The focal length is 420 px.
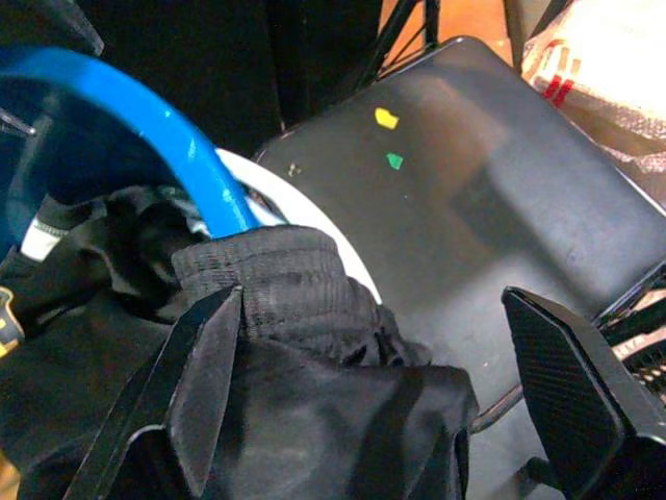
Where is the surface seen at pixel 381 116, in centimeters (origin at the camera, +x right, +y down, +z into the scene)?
(5.4, -14.3, 47.9)

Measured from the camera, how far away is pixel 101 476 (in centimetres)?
6.3

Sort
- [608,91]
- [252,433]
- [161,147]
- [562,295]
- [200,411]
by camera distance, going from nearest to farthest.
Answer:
[200,411] → [252,433] → [161,147] → [562,295] → [608,91]

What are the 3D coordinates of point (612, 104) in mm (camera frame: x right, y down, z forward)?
(450, -221, 680)

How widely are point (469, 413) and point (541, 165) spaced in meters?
0.393

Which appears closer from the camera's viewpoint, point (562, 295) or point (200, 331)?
point (200, 331)

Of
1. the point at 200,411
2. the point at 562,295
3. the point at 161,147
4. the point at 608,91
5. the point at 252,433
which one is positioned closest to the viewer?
the point at 200,411

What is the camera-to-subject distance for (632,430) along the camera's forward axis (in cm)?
6.6

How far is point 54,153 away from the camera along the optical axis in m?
0.240

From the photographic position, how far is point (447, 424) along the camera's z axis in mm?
129

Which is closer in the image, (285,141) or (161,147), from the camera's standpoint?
(161,147)

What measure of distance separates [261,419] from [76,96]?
5.75 inches

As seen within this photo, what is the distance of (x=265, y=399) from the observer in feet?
0.363

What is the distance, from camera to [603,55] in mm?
661

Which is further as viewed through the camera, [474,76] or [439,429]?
[474,76]

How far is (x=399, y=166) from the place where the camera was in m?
0.459

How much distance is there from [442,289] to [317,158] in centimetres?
19.2

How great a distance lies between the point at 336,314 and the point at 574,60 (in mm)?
742

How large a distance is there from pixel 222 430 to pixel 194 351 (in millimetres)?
38

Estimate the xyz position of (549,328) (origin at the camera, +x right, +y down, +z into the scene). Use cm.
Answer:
(4.6, 1.9, 9.0)

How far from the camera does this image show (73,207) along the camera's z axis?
0.830 ft

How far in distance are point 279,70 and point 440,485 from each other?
1.630ft

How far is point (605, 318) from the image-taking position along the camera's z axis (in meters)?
0.392
